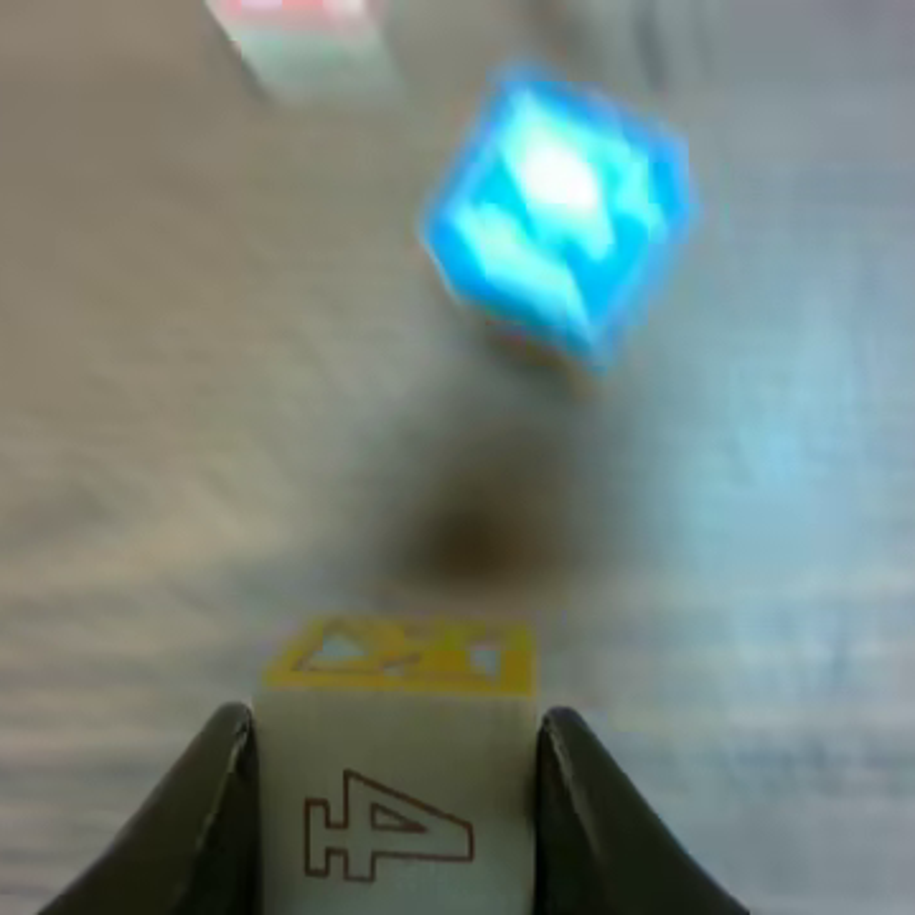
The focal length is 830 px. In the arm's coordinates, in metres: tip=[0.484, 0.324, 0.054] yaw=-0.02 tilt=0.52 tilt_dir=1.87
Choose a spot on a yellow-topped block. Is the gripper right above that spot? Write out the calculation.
Yellow-topped block: at (402, 812)
Going straight down, the gripper lands at: (395, 756)
Offset right in the picture ~ 0.003 m
Offset up in the picture ~ -0.002 m
Picture right, in the arm's axes = (cos(yaw), sin(yaw)) = (cos(-0.02), sin(-0.02)) = (1.000, -0.020)
Picture up, in the arm's axes = (-sin(yaw), cos(yaw)) = (0.020, 1.000)
Move = offset right * picture right + offset up * picture up = 0.003 * (1.000, -0.020) + (-0.002) * (0.020, 1.000) = (0.003, -0.002) m
New position = tip + move = (0.484, 0.324) + (0.003, -0.002) = (0.487, 0.322) m
Distance to move = sqrt(0.003**2 + (-0.002)**2) = 0.004 m
Lined up (within 0.02 m)? 0.004 < 0.02, so yes
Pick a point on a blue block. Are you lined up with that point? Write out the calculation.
Blue block: at (557, 196)
Going straight down, the gripper lands at: (395, 756)
Offset right in the picture ~ 0.020 m
Offset up in the picture ~ 0.073 m
Picture right, in the arm's axes = (cos(yaw), sin(yaw)) = (cos(-0.02), sin(-0.02)) = (1.000, -0.020)
Picture up, in the arm's axes = (-sin(yaw), cos(yaw)) = (0.020, 1.000)
Move = offset right * picture right + offset up * picture up = 0.020 * (1.000, -0.020) + 0.073 * (0.020, 1.000) = (0.021, 0.073) m
New position = tip + move = (0.484, 0.324) + (0.021, 0.073) = (0.505, 0.397) m
Distance to move = sqrt(0.021**2 + 0.073**2) = 0.076 m
Lined up (within 0.02 m)? 0.076 >= 0.02, so no
